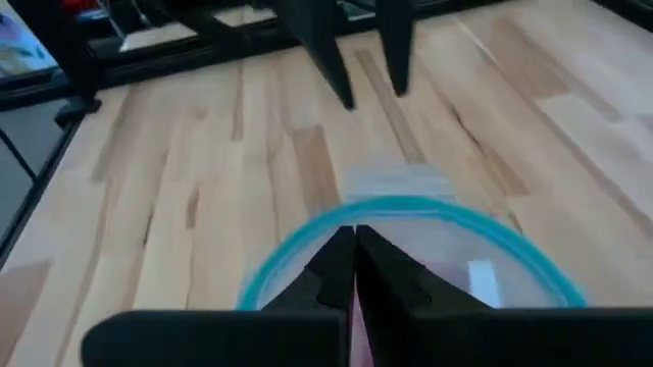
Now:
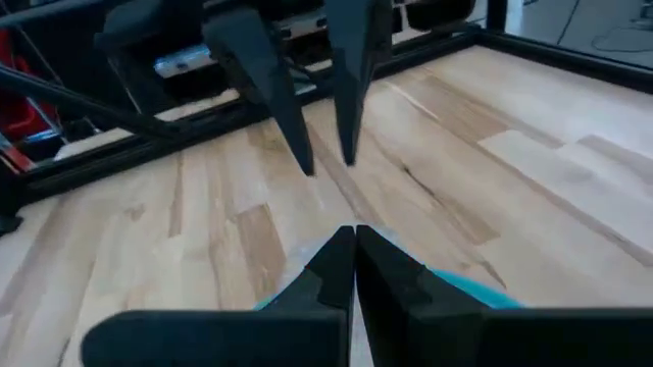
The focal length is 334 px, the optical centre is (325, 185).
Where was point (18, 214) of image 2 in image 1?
[96, 97]
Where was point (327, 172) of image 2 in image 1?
[380, 105]
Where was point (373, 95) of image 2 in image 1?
[438, 29]
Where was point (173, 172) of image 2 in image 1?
[235, 80]
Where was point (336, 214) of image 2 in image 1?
[384, 147]
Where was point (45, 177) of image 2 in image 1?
[116, 66]
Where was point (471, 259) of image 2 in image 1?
[499, 208]
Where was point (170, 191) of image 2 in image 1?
[232, 98]
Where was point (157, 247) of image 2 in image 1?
[221, 148]
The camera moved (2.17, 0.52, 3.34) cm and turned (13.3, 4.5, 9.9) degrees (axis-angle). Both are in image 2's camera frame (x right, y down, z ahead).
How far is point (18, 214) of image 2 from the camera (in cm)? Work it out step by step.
Match in image 1: (96, 97)
Lens distortion: small
With the camera's turn undone = (96, 97) rotated by (-13.3, -4.5, -9.9) degrees = (55, 217)
Parallax in x = 55 - 18 = 37 px
Pixels from centre = 55 - 325 = -270 px
Depth = (focal length × move right - pixels from centre × move ahead) / parallax = (334 × 2.17 - (-270) × 3.34) / 37 = (724.78 - (-901.8)) / 37 = 1626.58 / 37 = 44.0 cm
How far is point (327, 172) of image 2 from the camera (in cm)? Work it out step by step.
Match in image 1: (380, 105)
Lens distortion: small
With the camera's turn undone = (380, 105) rotated by (-13.3, -4.5, -9.9) degrees = (345, 178)
Parallax in x = 345 - 327 = 18 px
Pixels from centre = 345 - 325 = 20 px
Depth = (focal length × move right - pixels from centre × move ahead) / parallax = (334 × 2.17 - 20 × 3.34) / 18 = (724.78 - 66.8) / 18 = 657.98 / 18 = 36.6 cm
